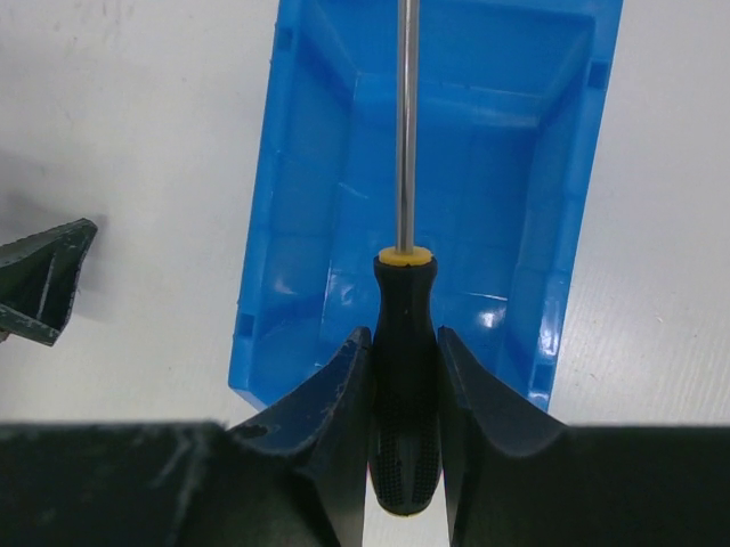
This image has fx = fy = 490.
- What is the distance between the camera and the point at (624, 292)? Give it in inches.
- 12.1 in
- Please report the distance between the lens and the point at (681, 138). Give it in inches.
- 11.7 in
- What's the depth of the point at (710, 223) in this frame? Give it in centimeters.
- 29.6 cm
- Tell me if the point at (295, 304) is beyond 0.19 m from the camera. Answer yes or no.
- yes
